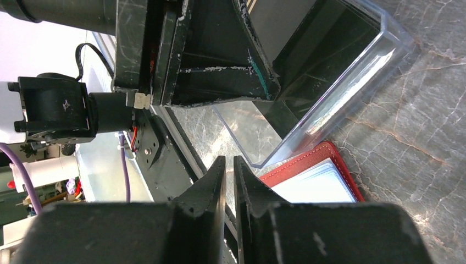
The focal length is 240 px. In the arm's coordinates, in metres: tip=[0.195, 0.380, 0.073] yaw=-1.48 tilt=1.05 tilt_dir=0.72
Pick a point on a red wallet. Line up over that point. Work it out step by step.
Red wallet: pixel (324, 151)
Going straight down, the gripper lands at: (286, 147)
Gap right in the image: about 0.034 m
Gap up in the image: about 0.002 m
Image right, in the arm's axes = (cos(yaw), sin(yaw)) = (cos(-1.48), sin(-1.48)) = (0.091, -0.996)
Image up, in the arm's axes = (-sin(yaw), cos(yaw)) = (0.996, 0.091)
Move = gap right * image right + gap up * image up = 0.034 * (0.091, -0.996) + 0.002 * (0.996, 0.091) = (0.005, -0.034) m
Goal = tip + move = (0.195, 0.380) + (0.005, -0.034) = (0.200, 0.346) m
Length of the move = sqrt(0.005^2 + (-0.034)^2) = 0.034 m
Already lined up (within 0.02 m)? 0.034 >= 0.02, so no
